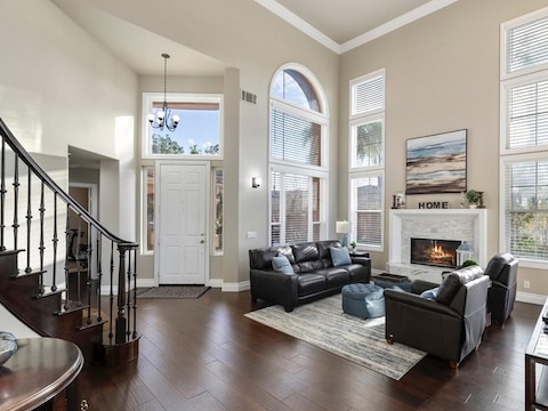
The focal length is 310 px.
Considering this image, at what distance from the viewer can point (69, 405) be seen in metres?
1.51

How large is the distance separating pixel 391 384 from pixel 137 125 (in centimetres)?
618

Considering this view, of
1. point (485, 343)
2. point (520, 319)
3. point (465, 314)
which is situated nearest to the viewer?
point (465, 314)

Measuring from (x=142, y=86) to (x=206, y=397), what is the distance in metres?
5.95

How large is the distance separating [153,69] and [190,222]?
3006 millimetres

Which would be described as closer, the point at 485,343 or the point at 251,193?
the point at 485,343

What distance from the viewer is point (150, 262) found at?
20.7 ft

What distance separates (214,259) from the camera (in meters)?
6.28

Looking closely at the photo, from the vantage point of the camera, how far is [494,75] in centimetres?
525

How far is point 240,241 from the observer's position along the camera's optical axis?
19.0ft

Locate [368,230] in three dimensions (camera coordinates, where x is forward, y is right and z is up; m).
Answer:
(7.18, 2.30, -0.60)

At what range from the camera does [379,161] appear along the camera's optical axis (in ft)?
22.8

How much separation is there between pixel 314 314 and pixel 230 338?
133cm

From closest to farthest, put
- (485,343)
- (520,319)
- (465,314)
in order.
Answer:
(465,314), (485,343), (520,319)

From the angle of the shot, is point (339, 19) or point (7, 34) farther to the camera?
point (339, 19)

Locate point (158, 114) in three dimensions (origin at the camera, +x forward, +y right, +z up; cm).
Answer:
(579, -204, 162)

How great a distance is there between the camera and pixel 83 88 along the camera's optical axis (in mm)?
5183

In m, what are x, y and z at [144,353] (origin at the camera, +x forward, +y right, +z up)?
(3.30, -1.35, -1.56)

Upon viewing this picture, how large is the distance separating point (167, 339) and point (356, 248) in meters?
4.90

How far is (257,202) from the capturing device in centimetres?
610

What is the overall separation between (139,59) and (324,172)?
4397mm

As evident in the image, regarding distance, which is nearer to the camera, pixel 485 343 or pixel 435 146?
pixel 485 343

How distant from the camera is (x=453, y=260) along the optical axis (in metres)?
5.65
